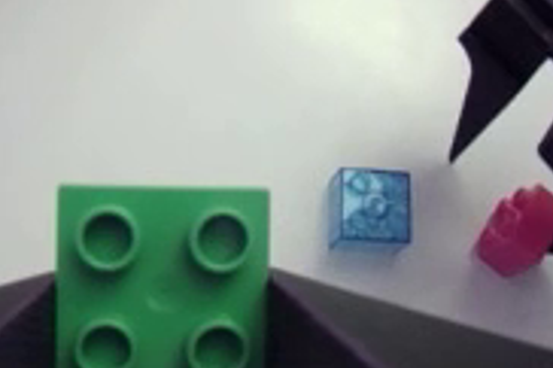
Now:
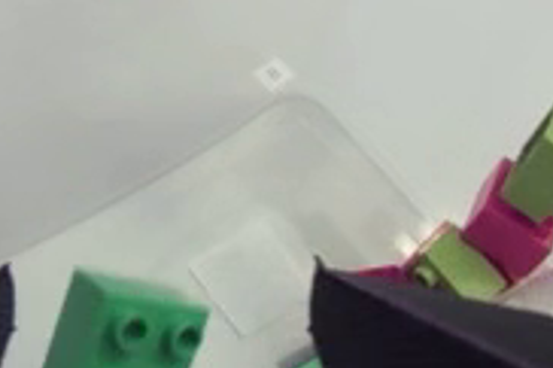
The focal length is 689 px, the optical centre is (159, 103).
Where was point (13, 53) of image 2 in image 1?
out of view
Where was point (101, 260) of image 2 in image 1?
out of view
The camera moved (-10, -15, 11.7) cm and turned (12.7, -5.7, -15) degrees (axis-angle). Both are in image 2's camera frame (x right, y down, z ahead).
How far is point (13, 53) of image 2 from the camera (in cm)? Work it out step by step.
In image 1: out of view, so can't triangulate
Depth ≈ 20.9 cm
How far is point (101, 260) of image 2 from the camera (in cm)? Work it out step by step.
In image 1: out of view, so can't triangulate
Depth ≈ 28.5 cm
